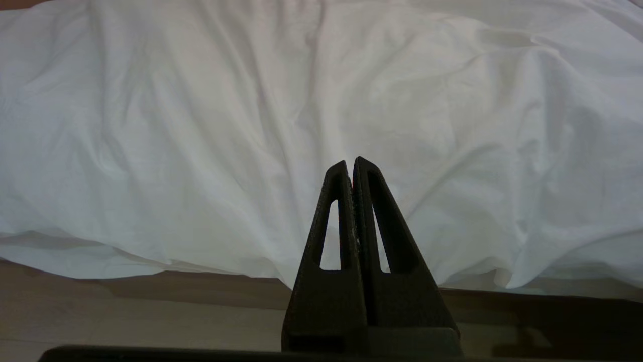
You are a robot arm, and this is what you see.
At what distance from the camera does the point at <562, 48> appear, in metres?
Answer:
The estimated depth of the point at <562, 48> from the camera is 0.41 meters.
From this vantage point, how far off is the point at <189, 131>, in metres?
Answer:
From the look of it, the point at <189, 131> is 0.38 meters from the camera.
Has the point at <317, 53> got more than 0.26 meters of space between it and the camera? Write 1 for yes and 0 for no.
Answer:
1
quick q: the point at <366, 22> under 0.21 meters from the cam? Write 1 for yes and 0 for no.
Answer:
0
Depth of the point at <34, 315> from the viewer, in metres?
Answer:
The z-distance from the camera to the point at <34, 315> is 0.86 meters.
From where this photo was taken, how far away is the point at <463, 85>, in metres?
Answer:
From the look of it, the point at <463, 85> is 0.37 meters from the camera.
